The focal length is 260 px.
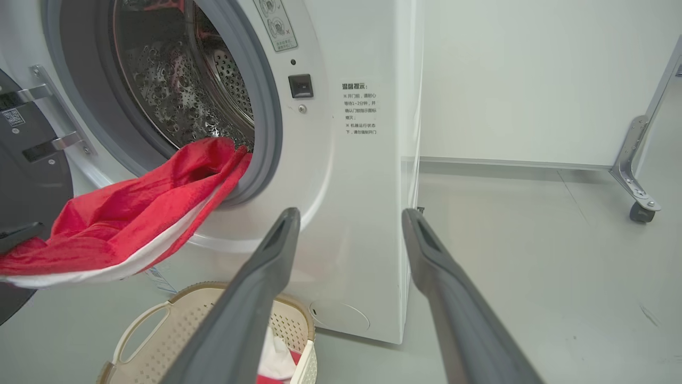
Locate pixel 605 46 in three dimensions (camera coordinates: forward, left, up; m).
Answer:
(0.550, -0.604, 0.374)

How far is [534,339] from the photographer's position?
44.5 cm

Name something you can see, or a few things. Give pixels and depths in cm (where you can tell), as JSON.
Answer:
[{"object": "basket", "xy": [181, 326], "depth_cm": 45.6}, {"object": "garment", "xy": [132, 214]}, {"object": "washing machine", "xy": [367, 203], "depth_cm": 27.9}, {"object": "door", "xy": [26, 175]}]

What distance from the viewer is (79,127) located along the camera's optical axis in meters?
0.363

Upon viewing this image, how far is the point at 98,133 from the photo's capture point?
36.0 cm

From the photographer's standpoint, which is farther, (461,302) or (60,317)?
(60,317)

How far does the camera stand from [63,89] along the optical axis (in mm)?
330

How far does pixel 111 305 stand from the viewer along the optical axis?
2.037 ft

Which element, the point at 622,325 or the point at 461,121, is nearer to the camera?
the point at 622,325

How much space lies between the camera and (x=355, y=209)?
289mm

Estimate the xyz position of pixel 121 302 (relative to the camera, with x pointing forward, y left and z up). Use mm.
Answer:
(628, 543, -227)

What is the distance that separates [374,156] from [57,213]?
0.463 metres

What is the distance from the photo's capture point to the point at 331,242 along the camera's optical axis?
33.2cm

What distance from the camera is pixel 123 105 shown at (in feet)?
1.250

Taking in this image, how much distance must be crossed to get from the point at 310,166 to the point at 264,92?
86 mm

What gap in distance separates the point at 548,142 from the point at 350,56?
0.777 m

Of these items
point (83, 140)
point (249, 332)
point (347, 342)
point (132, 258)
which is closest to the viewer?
point (249, 332)

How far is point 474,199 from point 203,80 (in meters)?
0.804
